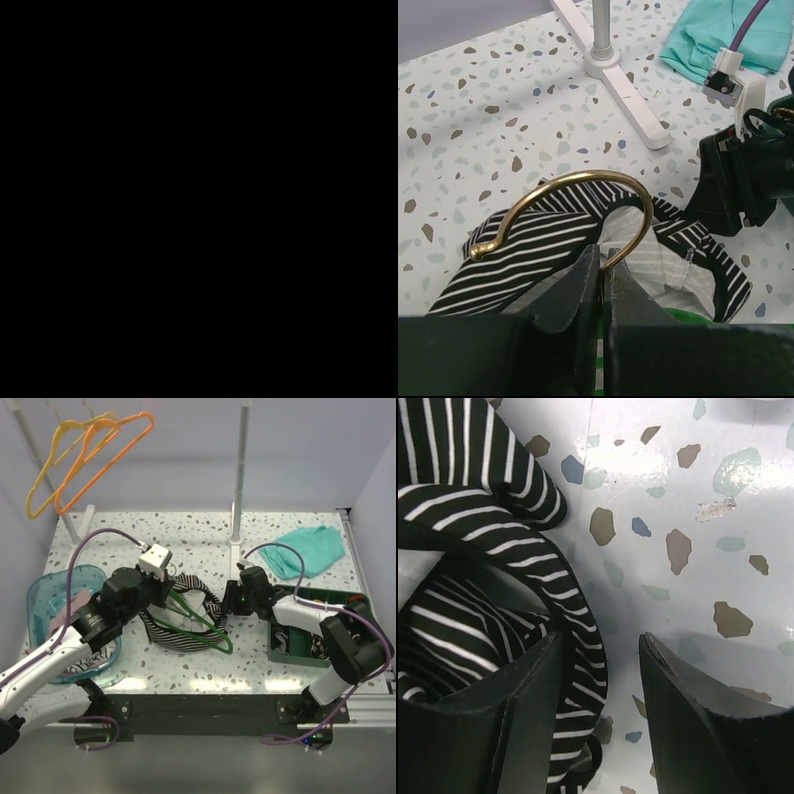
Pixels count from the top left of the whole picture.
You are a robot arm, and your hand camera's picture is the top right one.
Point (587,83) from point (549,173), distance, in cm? 16.8 cm.
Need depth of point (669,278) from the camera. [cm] 29.4 cm.
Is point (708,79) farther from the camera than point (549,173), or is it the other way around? Point (549,173).
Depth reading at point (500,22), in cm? 56.6 cm.
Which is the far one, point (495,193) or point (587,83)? Point (587,83).
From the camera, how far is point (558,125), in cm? 47.5 cm.
